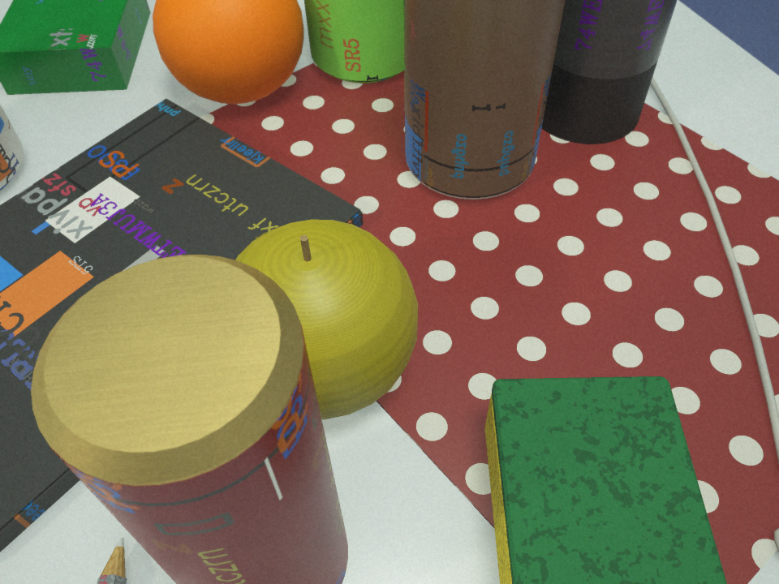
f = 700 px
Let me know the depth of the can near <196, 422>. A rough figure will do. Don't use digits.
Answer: thirteen centimetres
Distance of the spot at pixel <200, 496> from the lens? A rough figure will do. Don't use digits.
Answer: thirteen centimetres
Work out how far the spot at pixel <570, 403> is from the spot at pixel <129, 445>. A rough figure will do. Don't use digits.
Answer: fifteen centimetres
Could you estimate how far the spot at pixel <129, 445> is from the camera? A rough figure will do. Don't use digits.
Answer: twelve centimetres
